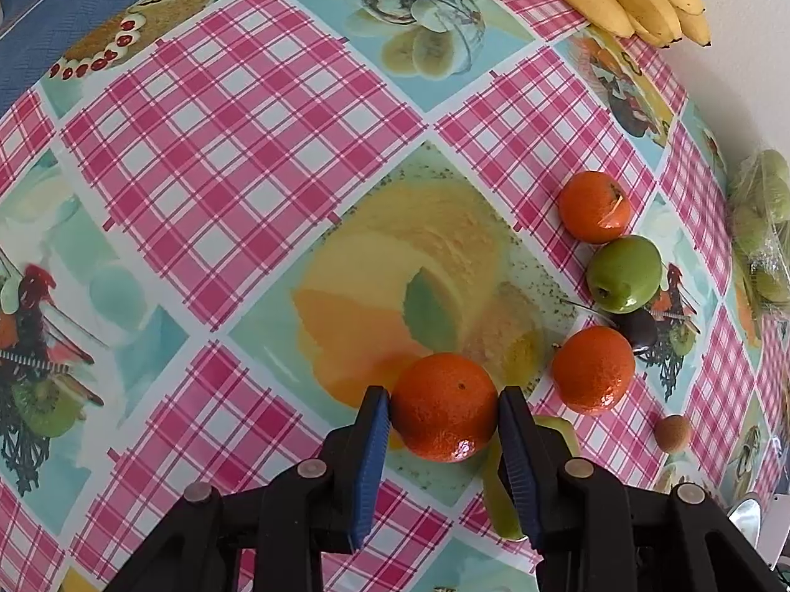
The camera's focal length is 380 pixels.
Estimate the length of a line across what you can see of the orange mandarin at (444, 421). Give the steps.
Actual span ≈ 3.7 cm
Opposite edges: (444, 352), (444, 462)
Span in pixels = 462 − 352 = 110 px
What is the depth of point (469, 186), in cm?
16.7
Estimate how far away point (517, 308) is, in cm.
17.2
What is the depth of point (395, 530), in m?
0.135
